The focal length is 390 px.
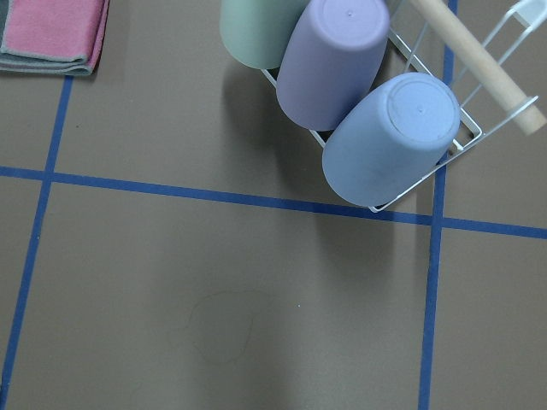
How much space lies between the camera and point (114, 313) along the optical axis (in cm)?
39.0

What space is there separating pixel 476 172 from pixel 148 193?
0.332m

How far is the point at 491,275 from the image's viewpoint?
37.9cm

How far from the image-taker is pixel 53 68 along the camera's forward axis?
421 mm

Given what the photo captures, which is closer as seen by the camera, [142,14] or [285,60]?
[285,60]

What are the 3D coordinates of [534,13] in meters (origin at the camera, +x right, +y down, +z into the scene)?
(0.166, -0.122, 0.249)

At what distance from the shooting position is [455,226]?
0.387 meters

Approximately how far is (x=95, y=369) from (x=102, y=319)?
47mm

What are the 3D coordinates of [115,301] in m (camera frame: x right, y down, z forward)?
(-0.157, 0.097, 0.392)

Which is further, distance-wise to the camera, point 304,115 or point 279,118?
point 279,118

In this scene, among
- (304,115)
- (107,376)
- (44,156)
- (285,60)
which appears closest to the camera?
(285,60)

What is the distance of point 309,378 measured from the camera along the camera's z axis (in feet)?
1.226

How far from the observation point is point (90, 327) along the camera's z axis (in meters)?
0.390

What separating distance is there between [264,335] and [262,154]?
0.590ft

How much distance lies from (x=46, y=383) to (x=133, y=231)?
0.170 meters

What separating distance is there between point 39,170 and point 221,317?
9.68 inches

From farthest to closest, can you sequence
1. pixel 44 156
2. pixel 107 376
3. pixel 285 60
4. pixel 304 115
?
pixel 44 156 > pixel 107 376 > pixel 304 115 > pixel 285 60

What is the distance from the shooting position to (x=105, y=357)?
385 millimetres

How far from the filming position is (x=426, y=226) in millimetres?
388

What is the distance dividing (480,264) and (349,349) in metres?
0.152

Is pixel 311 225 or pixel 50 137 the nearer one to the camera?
pixel 311 225

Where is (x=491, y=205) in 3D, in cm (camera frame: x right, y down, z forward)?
(21.4, 0.2, 38.8)

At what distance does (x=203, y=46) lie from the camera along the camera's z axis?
1.393ft
